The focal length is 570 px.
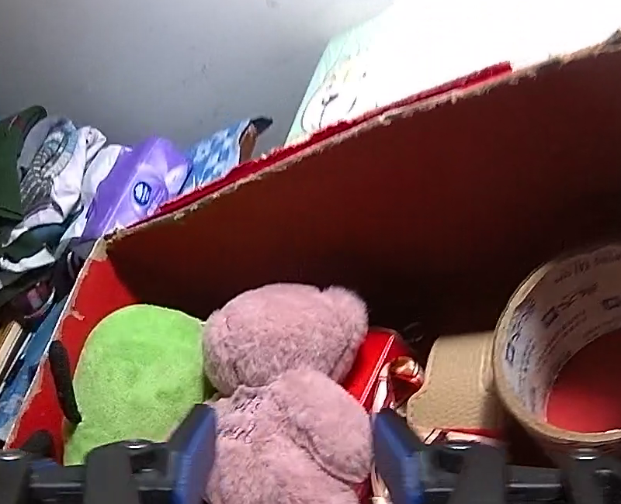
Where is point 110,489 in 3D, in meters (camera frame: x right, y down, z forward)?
(-0.030, 0.035, 0.077)

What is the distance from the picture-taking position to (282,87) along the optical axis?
0.751 metres

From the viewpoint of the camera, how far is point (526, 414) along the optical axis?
180mm

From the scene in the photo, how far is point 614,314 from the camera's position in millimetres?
230

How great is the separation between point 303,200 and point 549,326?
11.9cm

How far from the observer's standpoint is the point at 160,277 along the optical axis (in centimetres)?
32.4

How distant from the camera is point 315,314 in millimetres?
241

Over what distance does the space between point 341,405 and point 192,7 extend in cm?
62.1

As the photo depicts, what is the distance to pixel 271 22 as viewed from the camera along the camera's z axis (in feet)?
2.212

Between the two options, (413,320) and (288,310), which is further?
(413,320)

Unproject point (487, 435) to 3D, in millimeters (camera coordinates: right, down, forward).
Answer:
(71, 72, 215)

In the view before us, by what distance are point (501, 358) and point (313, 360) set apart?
75 millimetres

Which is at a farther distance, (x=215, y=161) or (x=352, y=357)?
(x=215, y=161)

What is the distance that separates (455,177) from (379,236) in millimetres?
49

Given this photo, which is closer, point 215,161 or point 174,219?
point 174,219

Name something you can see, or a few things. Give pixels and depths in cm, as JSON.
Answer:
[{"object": "red box", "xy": [450, 176], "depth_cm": 22.0}, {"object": "pink bear", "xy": [287, 416], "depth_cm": 21.4}]

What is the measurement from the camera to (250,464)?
208mm

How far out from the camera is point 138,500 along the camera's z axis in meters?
0.075
